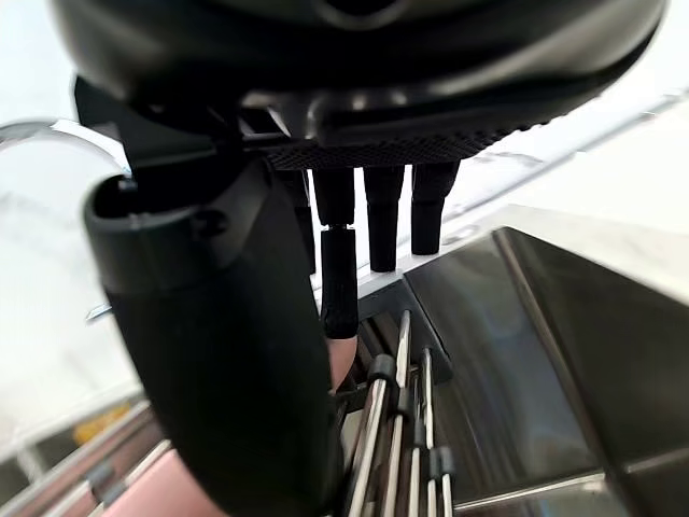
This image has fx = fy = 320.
In this photo, does pixel (166, 407) lie less than 2 cm from the point the shot was taken from?
(A) Yes (B) No
Answer:
B
Taking pixel (351, 284) as the closer one, how much farther is pixel (609, 310)?
Answer:
2.8 cm.
Please estimate how far pixel (609, 310) lies from pixel (28, 237).
(A) 67.9 cm (B) 15.3 cm (C) 32.2 cm
Answer:
A
How far off is pixel (563, 152) from pixel (20, 232)?
(A) 72.1 cm (B) 126.4 cm
Answer:
A
Can you see whether pixel (20, 232) or pixel (539, 156) is farther from the camera?
(A) pixel (539, 156) (B) pixel (20, 232)
Answer:
B
From where this photo was taken, how far away is pixel (28, 237)?
(A) 46.4 cm (B) 100.1 cm
Answer:
A
what's the real distance pixel (539, 156) to pixel (166, 407)
(A) 42.1 cm (B) 79.3 cm
Answer:
A
Tell me the distance from the viewpoint to pixel (563, 152).
(A) 36.1 cm (B) 141.3 cm (C) 71.5 cm (D) 279.5 cm
Answer:
A
